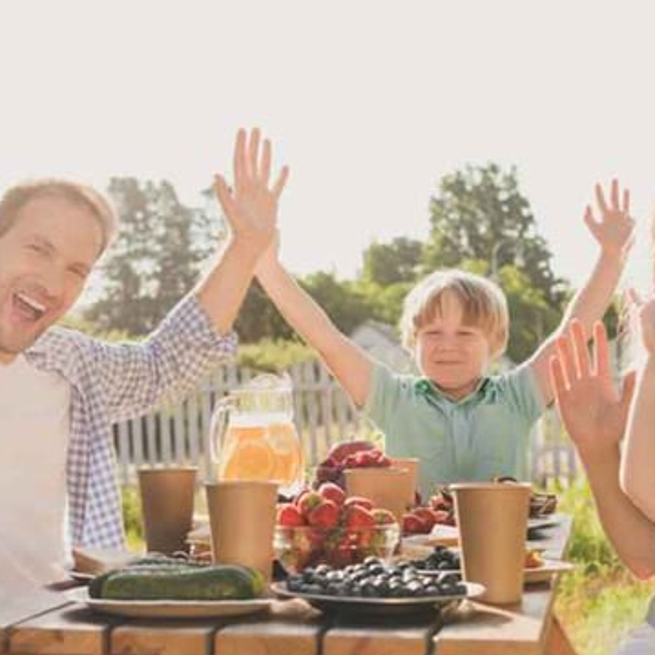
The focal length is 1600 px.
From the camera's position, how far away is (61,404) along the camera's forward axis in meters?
3.17

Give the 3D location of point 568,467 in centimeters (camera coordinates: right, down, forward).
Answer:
(225, 131, 1537)

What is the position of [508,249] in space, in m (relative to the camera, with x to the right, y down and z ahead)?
(6.63, -2.91, 59.79)

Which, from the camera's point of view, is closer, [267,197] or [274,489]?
[274,489]

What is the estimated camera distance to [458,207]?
6214 centimetres

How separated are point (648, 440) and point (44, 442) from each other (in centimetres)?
113

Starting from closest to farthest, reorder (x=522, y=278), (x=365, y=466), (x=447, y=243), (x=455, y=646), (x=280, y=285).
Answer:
(x=455, y=646) < (x=365, y=466) < (x=280, y=285) < (x=522, y=278) < (x=447, y=243)

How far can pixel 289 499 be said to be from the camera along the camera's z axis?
2.93 meters

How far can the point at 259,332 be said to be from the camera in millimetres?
42059

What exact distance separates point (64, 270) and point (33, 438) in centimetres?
34

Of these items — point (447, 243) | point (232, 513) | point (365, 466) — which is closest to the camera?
point (232, 513)

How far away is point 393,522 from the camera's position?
2.71 m

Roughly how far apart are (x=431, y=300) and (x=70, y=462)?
4.49 ft

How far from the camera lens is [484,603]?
7.42ft

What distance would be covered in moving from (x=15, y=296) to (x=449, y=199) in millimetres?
59935

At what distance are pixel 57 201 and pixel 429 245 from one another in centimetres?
5597

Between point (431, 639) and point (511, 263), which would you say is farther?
point (511, 263)

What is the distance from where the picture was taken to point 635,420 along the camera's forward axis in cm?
291

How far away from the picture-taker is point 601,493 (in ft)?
10.4

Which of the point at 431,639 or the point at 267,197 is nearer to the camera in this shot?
the point at 431,639

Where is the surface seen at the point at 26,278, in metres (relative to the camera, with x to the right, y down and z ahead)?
(-0.57, -0.09, 3.00)

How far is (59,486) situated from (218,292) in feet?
1.70

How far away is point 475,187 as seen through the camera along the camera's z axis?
202ft
